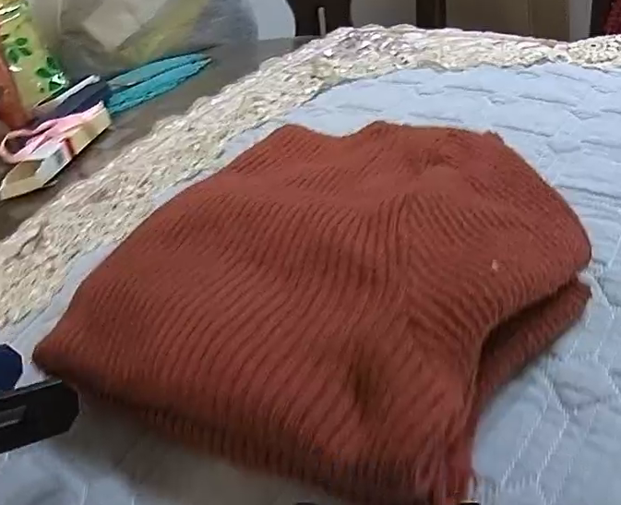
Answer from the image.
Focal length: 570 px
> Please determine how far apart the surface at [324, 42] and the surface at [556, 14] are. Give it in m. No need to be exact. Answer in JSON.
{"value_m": 0.57}
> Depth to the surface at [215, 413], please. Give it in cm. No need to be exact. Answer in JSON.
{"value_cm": 16}
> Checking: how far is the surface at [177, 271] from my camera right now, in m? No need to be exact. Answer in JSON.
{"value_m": 0.21}
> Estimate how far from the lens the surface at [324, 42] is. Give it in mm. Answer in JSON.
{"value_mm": 657}
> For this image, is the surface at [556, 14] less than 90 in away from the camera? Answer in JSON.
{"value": true}
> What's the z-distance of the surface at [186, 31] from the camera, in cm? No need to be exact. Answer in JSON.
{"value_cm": 80}
